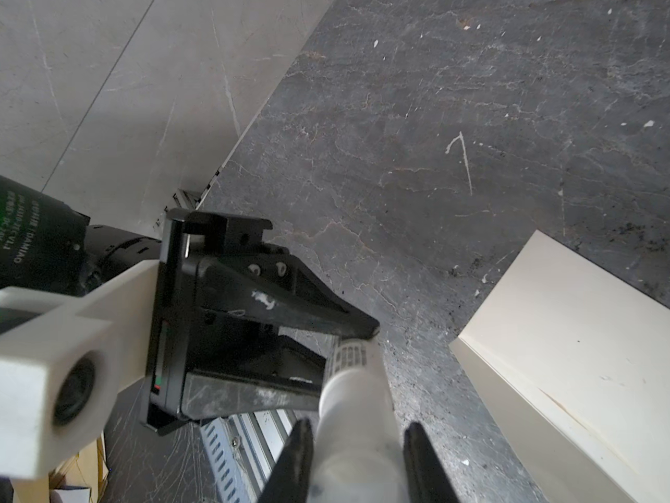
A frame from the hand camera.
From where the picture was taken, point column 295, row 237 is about 46.5 cm away.
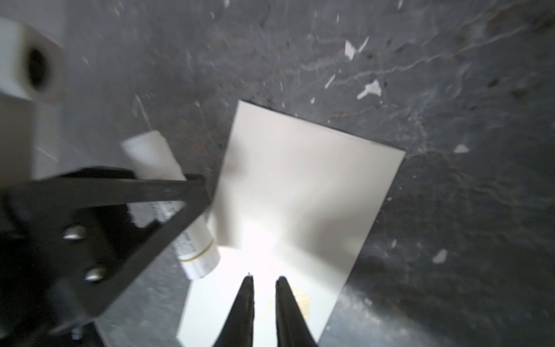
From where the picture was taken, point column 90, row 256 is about 9.4 cm away.
